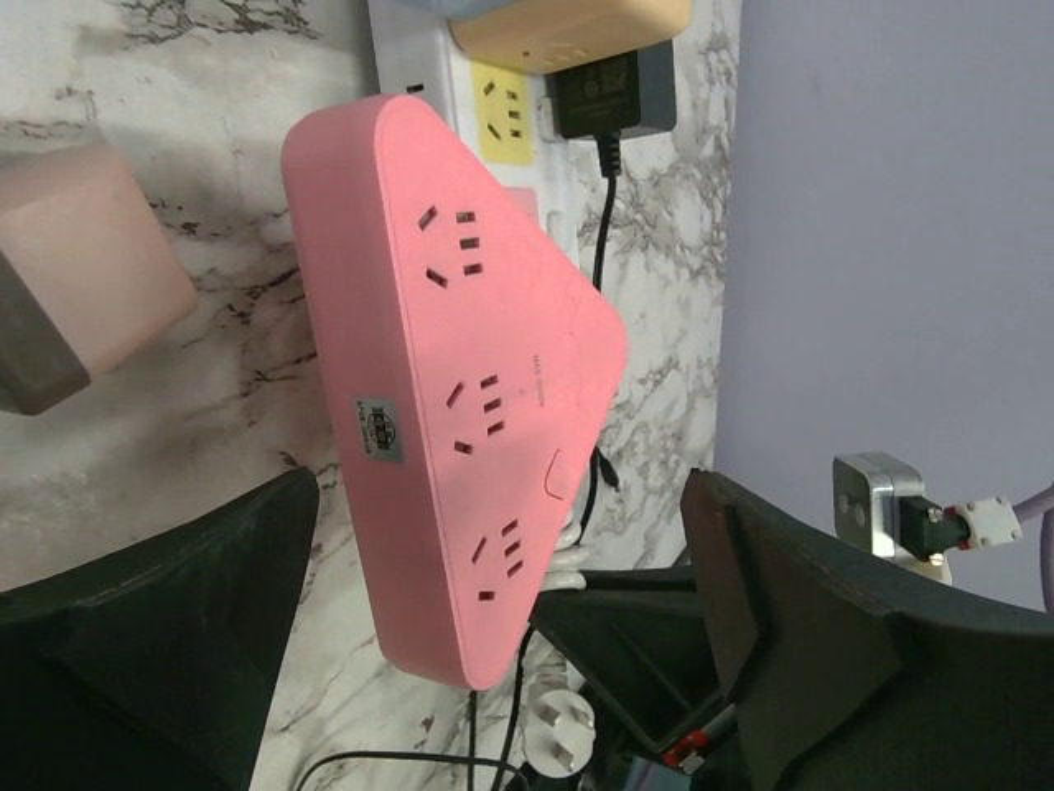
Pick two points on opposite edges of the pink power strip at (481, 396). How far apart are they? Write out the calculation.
True size ≈ 13.3 cm
Opposite edges: (424, 103), (526, 621)
Apparent size = √((526 − 424)² + (621 − 103)²) = 528 px
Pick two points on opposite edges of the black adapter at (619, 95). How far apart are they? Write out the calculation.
True size ≈ 4.6 cm
Opposite edges: (555, 107), (675, 85)
Apparent size = √((675 − 555)² + (107 − 85)²) = 122 px
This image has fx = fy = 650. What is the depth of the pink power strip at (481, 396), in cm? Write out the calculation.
Distance from the camera = focal length × true size ÷ apparent size = 650 × 13.3 ÷ 528 = 16.4 cm
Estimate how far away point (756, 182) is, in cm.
67.9
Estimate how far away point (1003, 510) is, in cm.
25.1
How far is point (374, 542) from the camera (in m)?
0.151
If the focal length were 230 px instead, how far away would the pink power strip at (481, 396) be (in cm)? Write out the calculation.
Distance from the camera = focal length × true size ÷ apparent size = 230 × 13.3 ÷ 528 = 5.8 cm
